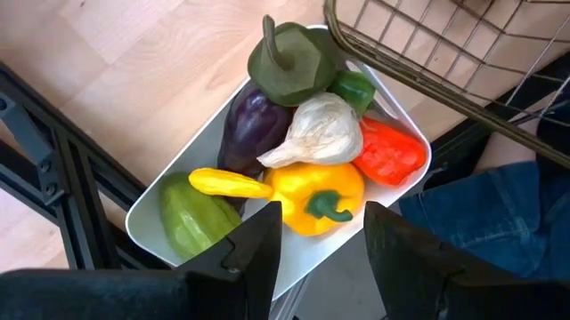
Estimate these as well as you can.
As a diptych made by cutting this image in two, which panel omits the part of the white tray near (x=160, y=233), left or right? Right.
Going by the picture, should the white tray near (x=160, y=233) be shifted left or right to make it more off-centre? Left.
